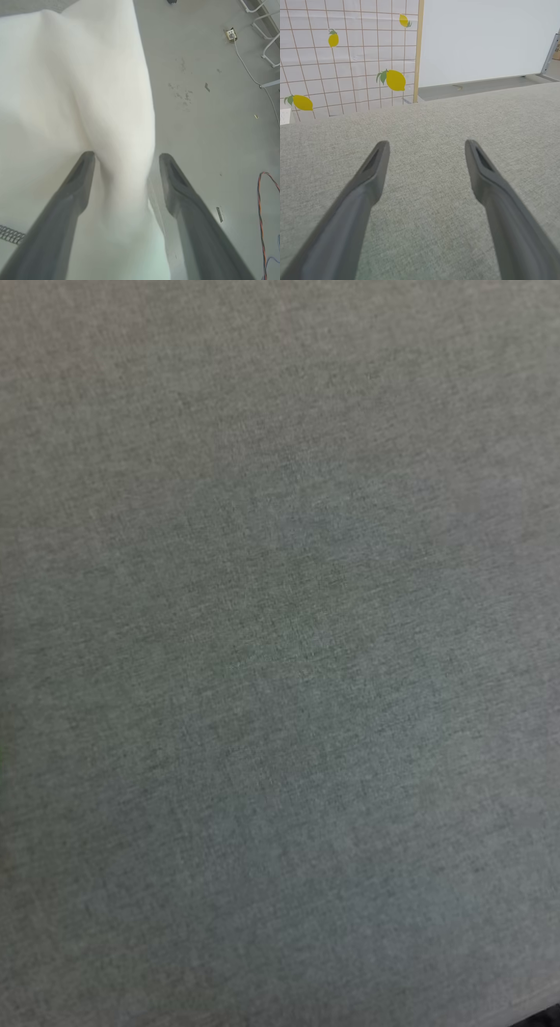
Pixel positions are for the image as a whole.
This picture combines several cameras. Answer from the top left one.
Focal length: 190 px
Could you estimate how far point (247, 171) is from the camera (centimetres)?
114.5 centimetres.
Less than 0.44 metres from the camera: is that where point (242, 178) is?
No.
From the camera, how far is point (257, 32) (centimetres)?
204.2 centimetres.
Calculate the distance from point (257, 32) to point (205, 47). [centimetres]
123.6 centimetres.
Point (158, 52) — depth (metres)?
0.941 metres.
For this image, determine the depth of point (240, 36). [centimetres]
169.1 centimetres.
